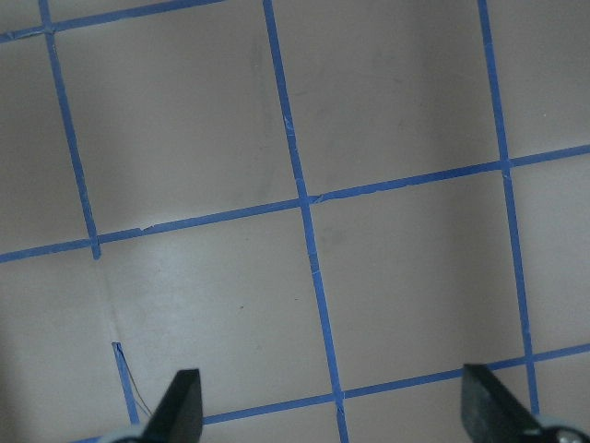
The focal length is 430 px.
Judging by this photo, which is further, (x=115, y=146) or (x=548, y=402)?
(x=548, y=402)

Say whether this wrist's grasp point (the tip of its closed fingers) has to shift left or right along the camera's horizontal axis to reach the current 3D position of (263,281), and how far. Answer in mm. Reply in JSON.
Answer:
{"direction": "left", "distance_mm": 51}

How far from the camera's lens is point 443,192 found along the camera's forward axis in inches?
19.72

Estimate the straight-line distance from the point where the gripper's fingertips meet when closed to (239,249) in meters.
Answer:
0.350

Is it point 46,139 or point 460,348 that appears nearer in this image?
point 46,139

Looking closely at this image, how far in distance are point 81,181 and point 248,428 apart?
35.3 centimetres

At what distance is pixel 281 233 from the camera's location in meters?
0.500

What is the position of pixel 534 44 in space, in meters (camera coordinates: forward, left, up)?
(0.487, -0.271, 0.202)

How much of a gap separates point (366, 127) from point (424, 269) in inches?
7.11

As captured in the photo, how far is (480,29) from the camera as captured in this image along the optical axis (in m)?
0.484

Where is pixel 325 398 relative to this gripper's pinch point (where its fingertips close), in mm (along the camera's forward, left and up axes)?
(362, -23, -157)

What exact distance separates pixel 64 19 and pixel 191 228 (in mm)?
268

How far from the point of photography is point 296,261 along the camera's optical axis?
50.4 cm

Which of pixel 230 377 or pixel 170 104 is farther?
pixel 230 377

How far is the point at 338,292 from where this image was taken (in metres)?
0.509

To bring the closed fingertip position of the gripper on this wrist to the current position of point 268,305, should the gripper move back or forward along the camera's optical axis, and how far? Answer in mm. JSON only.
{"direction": "forward", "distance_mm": 348}

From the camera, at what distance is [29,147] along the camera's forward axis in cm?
48.2

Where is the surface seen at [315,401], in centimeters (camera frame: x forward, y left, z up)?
(52.2, -2.3, -21.8)

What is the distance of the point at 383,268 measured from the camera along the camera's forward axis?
50.8 centimetres

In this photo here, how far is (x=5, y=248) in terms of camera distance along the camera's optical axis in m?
0.492

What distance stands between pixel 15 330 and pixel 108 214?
0.588 feet

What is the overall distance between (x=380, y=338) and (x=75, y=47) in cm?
48.2

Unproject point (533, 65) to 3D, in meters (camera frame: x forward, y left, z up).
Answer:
(0.490, -0.271, 0.178)

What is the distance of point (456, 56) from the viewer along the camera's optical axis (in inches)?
19.14

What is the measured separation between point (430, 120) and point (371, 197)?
110 mm
